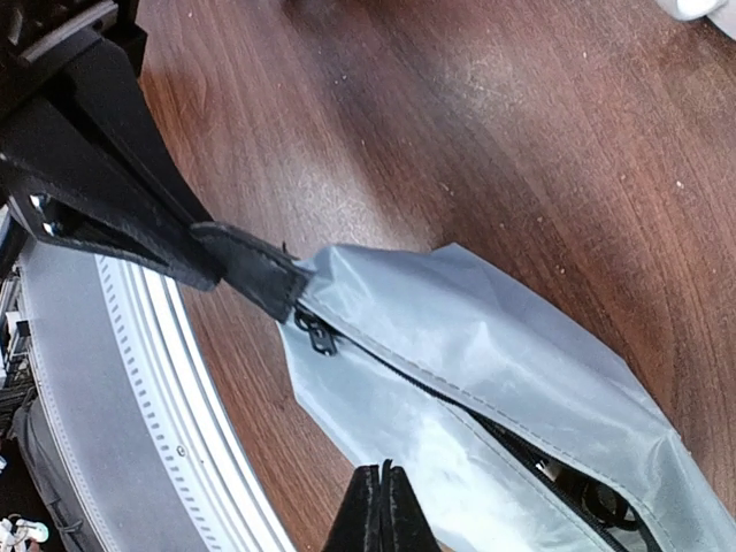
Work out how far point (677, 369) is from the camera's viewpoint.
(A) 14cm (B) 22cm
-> A
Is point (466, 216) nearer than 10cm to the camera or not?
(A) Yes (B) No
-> B
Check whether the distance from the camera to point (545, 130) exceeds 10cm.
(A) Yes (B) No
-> A
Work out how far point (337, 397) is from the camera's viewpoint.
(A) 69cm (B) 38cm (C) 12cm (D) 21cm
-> C
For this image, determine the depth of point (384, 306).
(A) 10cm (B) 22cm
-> A
